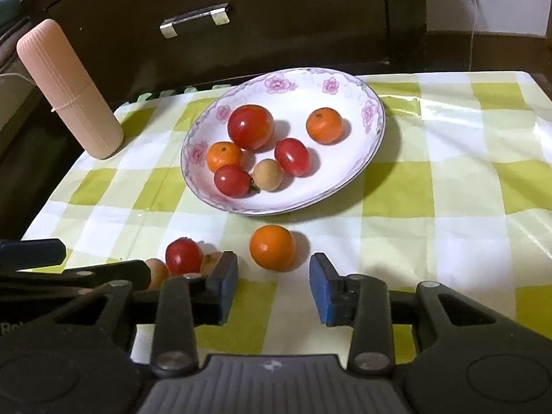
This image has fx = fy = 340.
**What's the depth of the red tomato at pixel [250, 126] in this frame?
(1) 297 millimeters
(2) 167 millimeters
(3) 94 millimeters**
1

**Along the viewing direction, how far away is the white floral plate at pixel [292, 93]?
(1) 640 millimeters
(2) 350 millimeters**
2

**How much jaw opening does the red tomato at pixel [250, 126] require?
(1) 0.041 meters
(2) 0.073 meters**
1

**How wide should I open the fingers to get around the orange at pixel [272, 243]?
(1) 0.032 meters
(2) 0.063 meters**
1

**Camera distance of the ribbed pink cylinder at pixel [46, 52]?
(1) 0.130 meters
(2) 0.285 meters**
2

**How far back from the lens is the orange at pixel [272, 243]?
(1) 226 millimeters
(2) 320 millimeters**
1

